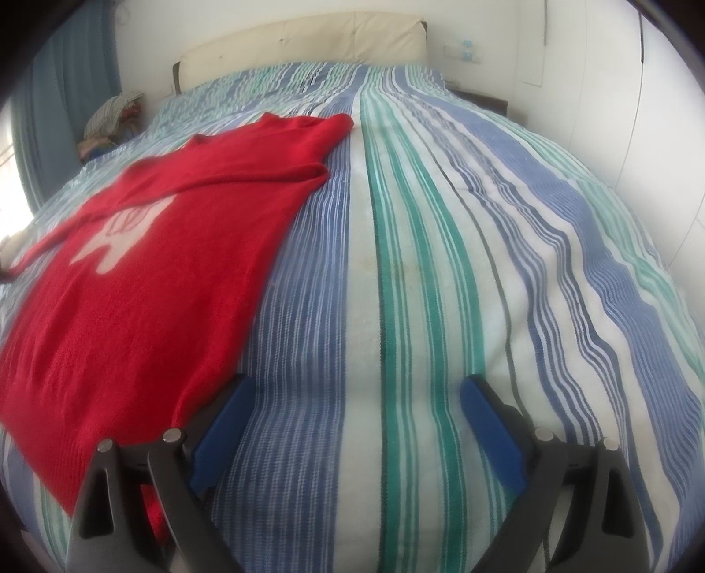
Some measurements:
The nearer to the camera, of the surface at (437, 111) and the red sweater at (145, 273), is the red sweater at (145, 273).
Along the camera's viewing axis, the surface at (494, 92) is 1225 mm out.
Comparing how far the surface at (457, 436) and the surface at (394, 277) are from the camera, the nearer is the surface at (457, 436).
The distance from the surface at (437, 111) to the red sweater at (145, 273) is 450 mm.
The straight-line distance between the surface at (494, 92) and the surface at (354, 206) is 1926 mm.
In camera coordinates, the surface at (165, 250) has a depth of 143 mm.
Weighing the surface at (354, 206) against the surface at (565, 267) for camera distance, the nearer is the surface at (565, 267).
